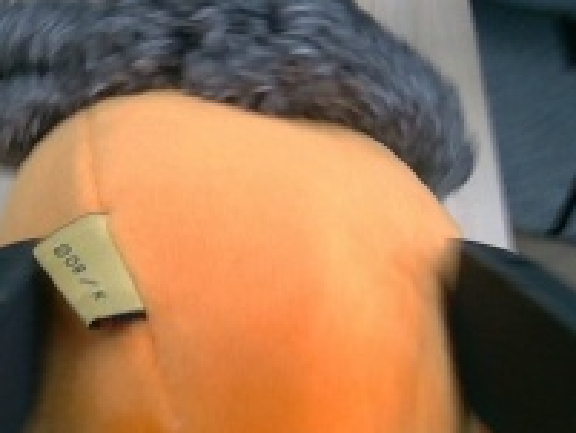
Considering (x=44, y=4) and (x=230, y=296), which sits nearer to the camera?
(x=230, y=296)

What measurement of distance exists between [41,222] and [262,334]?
0.039 m

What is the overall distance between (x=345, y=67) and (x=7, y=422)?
8.3 centimetres

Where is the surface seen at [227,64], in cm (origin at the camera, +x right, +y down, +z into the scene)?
(-1.1, -2.7, 11.1)

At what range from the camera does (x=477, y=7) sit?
57.22 inches

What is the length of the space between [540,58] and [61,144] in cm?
140.9

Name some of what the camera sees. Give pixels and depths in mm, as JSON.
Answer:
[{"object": "small tan tag", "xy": [90, 270], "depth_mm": 82}, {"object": "orange plush", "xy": [259, 368], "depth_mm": 90}, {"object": "grey fur", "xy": [202, 35], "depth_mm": 113}]

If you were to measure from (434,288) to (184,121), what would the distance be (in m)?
0.050

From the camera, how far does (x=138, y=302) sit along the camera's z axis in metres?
0.087

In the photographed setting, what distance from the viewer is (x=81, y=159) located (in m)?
0.103

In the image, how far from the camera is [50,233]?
8.8cm

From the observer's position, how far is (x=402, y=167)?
5.06 inches

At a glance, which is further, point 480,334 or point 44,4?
point 44,4

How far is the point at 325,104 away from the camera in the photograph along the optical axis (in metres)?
0.118

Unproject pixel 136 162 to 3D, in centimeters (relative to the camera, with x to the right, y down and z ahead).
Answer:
(-2.6, -0.9, 10.5)

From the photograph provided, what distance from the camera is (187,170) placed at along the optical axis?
4.09 inches

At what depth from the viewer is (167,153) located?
4.16 inches
